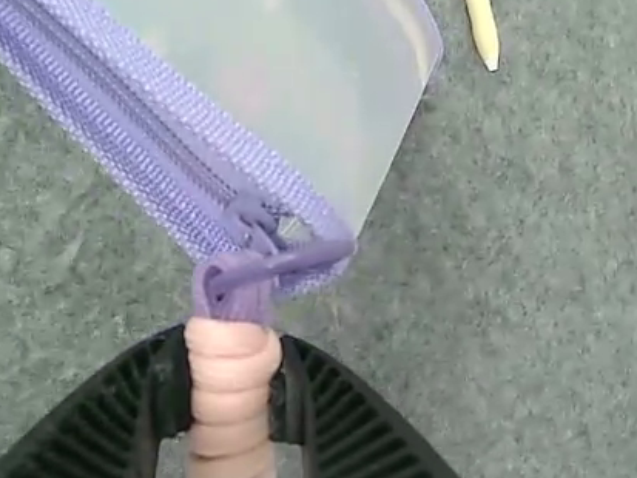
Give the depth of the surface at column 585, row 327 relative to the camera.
I'd estimate 15 in.
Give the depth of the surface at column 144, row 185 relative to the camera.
I'd estimate 6 in.
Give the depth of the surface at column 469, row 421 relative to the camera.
I'd estimate 14 in.
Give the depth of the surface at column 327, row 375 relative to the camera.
I'd estimate 5 in.
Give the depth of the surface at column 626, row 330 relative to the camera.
I'd estimate 16 in.
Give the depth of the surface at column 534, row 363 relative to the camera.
I'd estimate 15 in.
